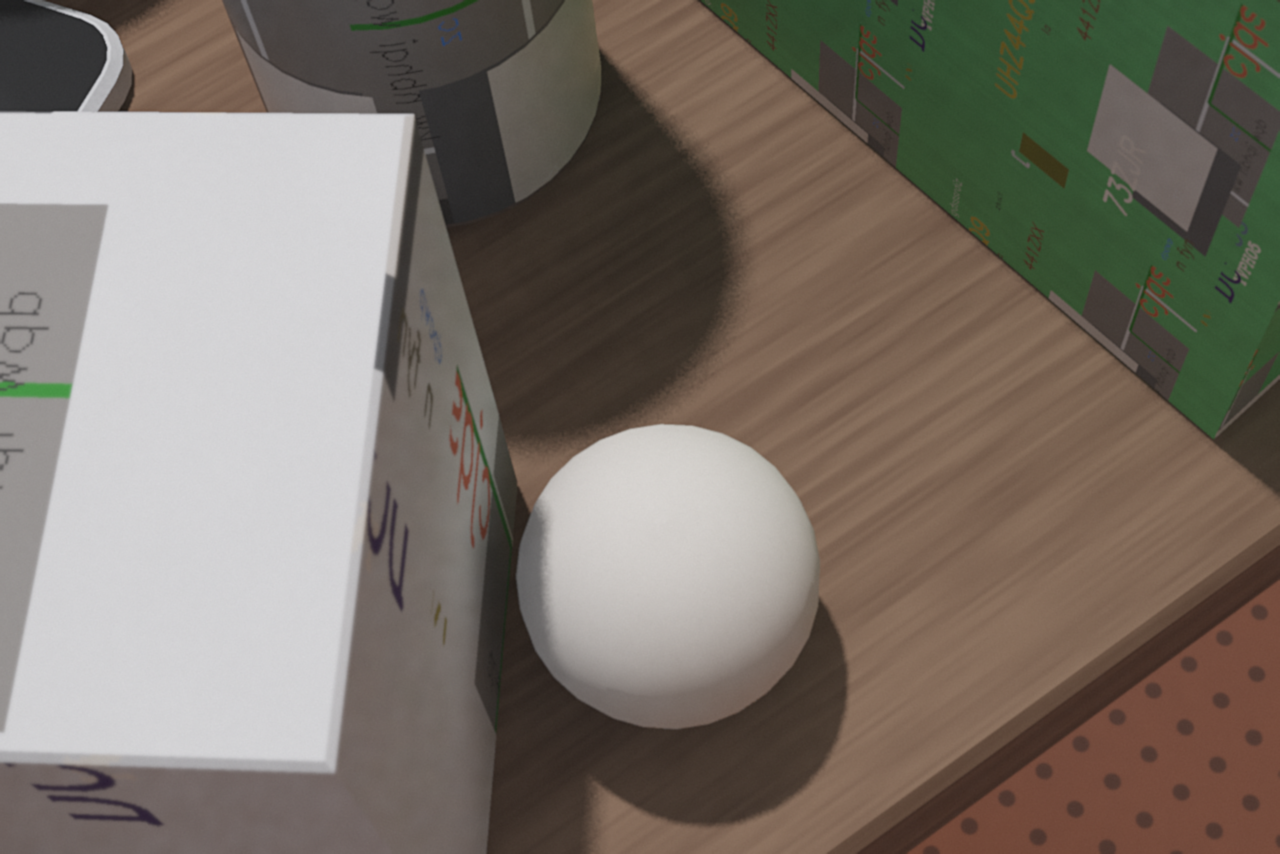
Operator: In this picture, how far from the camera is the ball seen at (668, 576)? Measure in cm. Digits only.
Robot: 23.7
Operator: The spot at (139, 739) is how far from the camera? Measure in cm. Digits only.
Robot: 17.3
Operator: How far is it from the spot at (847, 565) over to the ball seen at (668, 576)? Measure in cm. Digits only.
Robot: 4.8
